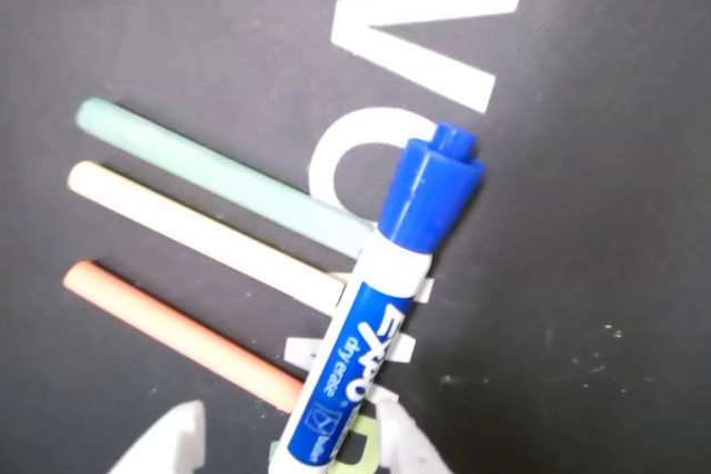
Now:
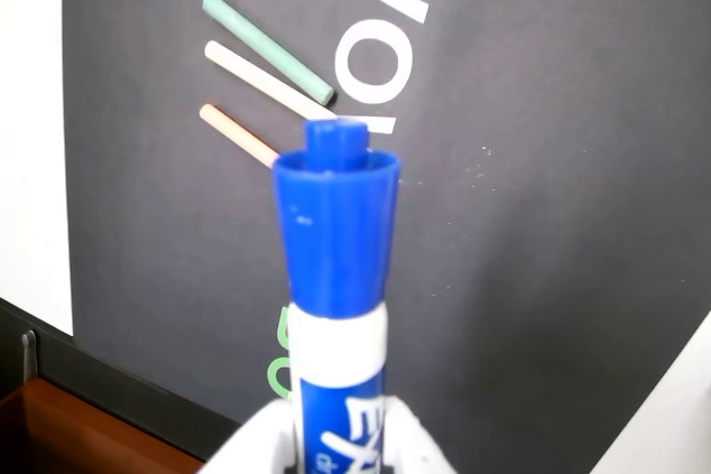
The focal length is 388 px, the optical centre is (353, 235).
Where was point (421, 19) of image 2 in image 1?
[480, 105]
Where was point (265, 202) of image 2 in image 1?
[207, 404]
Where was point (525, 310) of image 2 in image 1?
out of view
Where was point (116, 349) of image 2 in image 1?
out of view
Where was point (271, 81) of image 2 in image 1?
[191, 226]
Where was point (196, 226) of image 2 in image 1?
[100, 435]
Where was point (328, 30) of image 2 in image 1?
[290, 130]
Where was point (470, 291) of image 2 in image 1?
out of view
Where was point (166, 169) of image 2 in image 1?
[34, 356]
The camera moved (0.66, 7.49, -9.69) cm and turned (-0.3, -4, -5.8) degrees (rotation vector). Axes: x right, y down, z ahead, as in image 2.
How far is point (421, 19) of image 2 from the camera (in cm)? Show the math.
Match in image 1: (480, 105)
Lens distortion: small
Corrected for the turn = (480, 105) rotated by (0.3, 4, 5.8) degrees = (524, 114)
Parallax in x = 524 - 421 = 103 px
Pixels from centre = 524 - 353 = 171 px
Depth = (focal length × move right - pixels from centre × move ahead) / parallax = (388 × 0.66 - 171 × (-9.69)) / 103 = (256.08 - (-1656.99)) / 103 = 1913.07 / 103 = 18.6 cm
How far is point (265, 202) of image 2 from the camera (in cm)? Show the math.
Match in image 1: (207, 404)
Lens distortion: small
Corrected for the turn = (207, 404) rotated by (0.3, 4, 5.8) degrees = (222, 384)
Parallax in y = 384 - 202 = 182 px
Pixels from centre = 384 - 235 = 149 px
Depth = (focal length × move down - pixels from centre × move ahead) / parallax = (388 × 7.49 - 149 × (-9.69)) / 182 = (2906.12 - (-1443.81)) / 182 = 4349.93 / 182 = 23.9 cm
